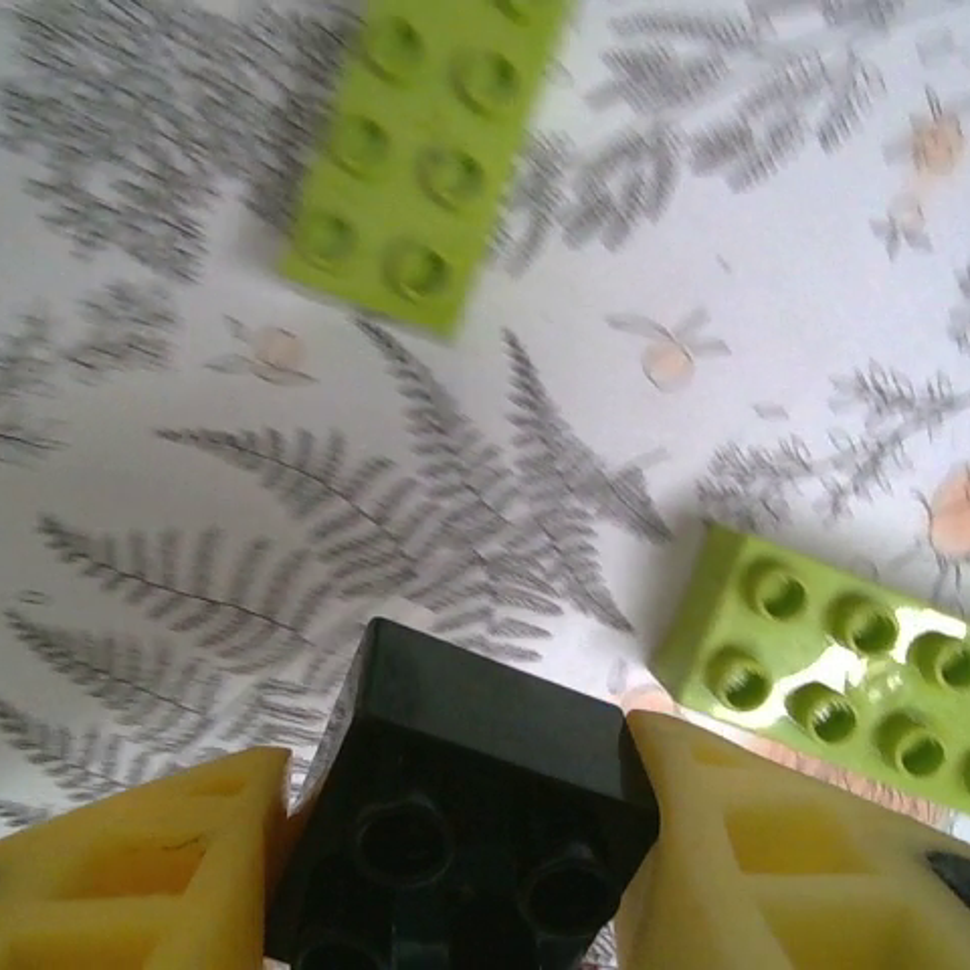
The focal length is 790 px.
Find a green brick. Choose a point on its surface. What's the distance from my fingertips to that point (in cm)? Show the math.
Where the fingertips would meet: at (454, 774), depth: about 9.4 cm
Green brick: at (789, 647), depth: about 13.2 cm
Forward = object depth - fingertip depth = 13.2 - 9.4 = 3.8 cm
Right of the fingertips: about 5.7 cm
Down from the fingertips: about -0.7 cm
Straight-line distance = sqrt(forward^2 + right^2 + down^2) = sqrt(3.8^2 + 5.7^2 + (-0.7)^2) = 6.9 cm
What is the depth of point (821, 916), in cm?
5.8
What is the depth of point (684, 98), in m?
0.145
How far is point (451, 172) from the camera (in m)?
0.126
